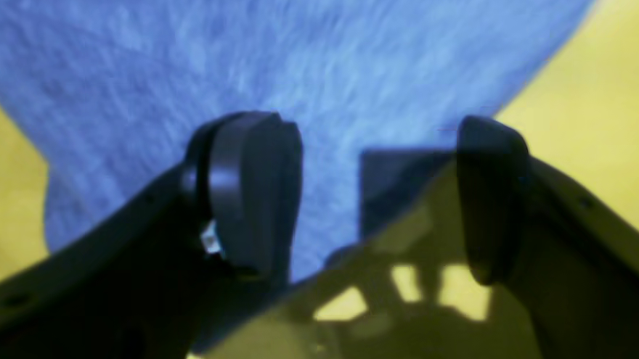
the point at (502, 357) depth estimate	145 millimetres
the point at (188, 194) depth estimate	85 millimetres
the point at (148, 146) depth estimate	120 millimetres
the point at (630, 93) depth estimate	127 millimetres
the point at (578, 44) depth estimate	127 millimetres
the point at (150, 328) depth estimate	79 millimetres
